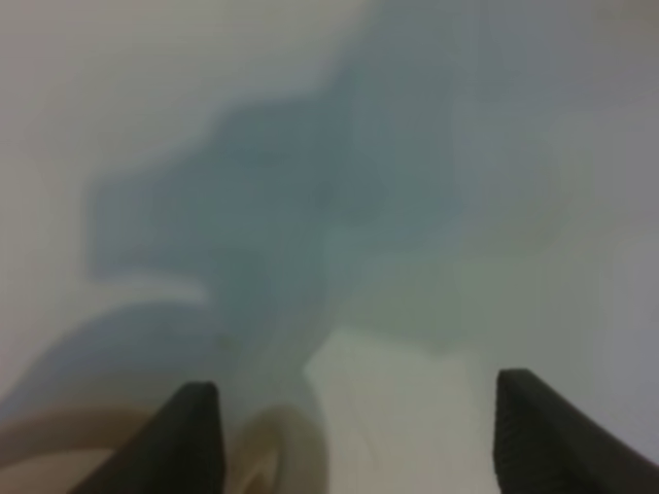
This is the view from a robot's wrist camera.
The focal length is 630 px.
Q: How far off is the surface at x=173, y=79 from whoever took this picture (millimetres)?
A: Approx. 176 millimetres
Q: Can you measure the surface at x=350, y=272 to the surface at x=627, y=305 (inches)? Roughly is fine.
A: Approx. 3 inches
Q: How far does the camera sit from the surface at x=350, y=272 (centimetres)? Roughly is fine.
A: Approx. 18 centimetres
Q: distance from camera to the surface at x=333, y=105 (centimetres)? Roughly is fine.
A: Approx. 18 centimetres
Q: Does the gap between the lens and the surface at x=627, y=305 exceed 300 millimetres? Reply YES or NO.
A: NO
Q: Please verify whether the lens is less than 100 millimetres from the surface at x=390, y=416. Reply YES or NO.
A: NO
